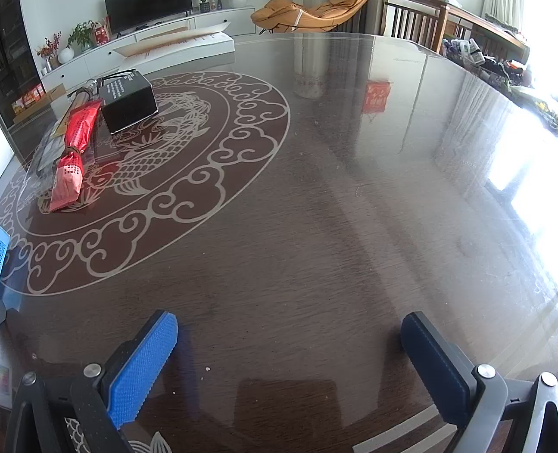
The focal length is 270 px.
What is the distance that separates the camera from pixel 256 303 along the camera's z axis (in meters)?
0.118

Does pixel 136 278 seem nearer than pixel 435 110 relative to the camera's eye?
Yes

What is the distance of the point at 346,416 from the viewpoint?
0.085 m

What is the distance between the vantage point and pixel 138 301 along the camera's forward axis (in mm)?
118

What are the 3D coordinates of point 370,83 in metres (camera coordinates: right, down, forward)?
(0.111, -0.178, 0.278)

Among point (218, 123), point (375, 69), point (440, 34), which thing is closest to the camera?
point (218, 123)

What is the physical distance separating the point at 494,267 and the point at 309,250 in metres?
0.119

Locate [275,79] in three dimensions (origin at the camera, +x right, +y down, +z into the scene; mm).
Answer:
(-5, -173, 278)

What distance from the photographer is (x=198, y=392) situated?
93 millimetres

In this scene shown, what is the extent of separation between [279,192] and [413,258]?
3.43 inches

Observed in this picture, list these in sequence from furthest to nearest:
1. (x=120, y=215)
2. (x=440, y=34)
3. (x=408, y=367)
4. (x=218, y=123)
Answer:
1. (x=440, y=34)
2. (x=218, y=123)
3. (x=120, y=215)
4. (x=408, y=367)

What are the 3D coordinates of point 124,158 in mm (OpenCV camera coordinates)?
(-132, -59, 195)

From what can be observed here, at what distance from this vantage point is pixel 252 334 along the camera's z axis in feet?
0.358

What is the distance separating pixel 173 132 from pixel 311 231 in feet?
0.519

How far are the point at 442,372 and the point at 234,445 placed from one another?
0.276 ft

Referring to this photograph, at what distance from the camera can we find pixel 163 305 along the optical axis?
0.117m

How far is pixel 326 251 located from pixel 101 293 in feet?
0.417

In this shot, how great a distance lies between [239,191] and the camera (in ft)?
0.532

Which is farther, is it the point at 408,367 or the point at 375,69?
the point at 375,69

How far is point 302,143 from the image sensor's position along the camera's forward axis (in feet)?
0.632

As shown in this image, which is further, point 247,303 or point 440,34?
point 440,34

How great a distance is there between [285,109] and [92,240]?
19.2 cm

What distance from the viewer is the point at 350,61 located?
1.098 feet
